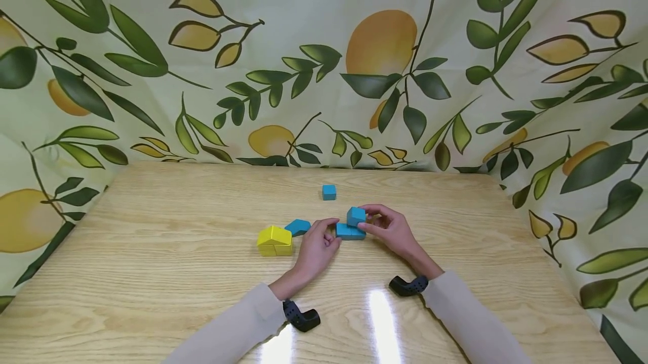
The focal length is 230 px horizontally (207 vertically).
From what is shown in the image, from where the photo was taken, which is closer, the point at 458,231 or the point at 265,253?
the point at 265,253

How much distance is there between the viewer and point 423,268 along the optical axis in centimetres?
42.2

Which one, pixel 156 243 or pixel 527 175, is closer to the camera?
pixel 156 243

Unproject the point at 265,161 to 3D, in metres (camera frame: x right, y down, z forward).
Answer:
(-0.154, -0.062, 0.633)

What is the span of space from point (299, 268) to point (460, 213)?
1.342 feet

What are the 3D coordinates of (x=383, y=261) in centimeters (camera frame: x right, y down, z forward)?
(12.3, 17.7, 47.5)

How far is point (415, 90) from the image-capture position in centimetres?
43.8

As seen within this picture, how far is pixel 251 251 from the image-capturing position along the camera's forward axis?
1.553 ft

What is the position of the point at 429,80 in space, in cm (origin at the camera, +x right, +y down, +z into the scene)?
(19.4, -20.5, 42.3)

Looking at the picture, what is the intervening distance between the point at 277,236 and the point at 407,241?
240mm

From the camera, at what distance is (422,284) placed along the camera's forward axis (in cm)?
40.8

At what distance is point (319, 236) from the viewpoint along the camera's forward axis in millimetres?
438

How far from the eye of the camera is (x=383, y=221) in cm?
51.6

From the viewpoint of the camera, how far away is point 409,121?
19.83 inches

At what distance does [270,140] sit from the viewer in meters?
0.550

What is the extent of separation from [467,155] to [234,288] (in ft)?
2.015

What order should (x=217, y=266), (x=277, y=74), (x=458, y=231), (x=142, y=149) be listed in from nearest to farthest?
1. (x=277, y=74)
2. (x=217, y=266)
3. (x=458, y=231)
4. (x=142, y=149)

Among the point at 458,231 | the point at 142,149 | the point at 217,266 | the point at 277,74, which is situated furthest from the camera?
the point at 142,149

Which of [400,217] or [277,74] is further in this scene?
[400,217]

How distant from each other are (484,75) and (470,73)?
0.037 metres

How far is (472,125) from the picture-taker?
527mm

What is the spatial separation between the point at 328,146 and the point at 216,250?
1.128 feet

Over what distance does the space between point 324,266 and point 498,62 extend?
50.5 centimetres
